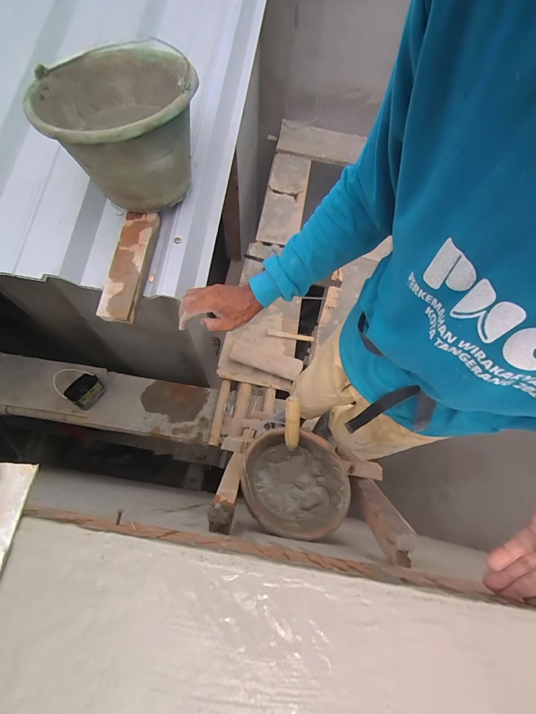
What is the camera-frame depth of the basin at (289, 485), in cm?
74.0
